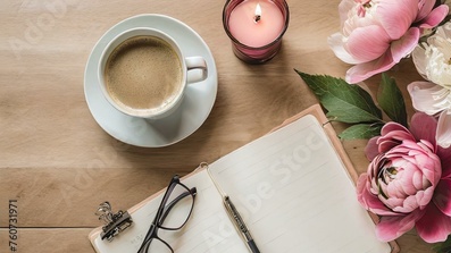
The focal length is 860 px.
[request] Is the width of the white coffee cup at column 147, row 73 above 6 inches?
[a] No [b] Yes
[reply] a
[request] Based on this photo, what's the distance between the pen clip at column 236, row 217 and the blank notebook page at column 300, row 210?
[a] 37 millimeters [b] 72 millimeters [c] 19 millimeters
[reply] b
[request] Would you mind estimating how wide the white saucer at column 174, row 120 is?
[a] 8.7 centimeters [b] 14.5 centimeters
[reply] b
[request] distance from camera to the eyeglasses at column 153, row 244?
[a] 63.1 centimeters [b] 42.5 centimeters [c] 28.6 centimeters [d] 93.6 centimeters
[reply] d
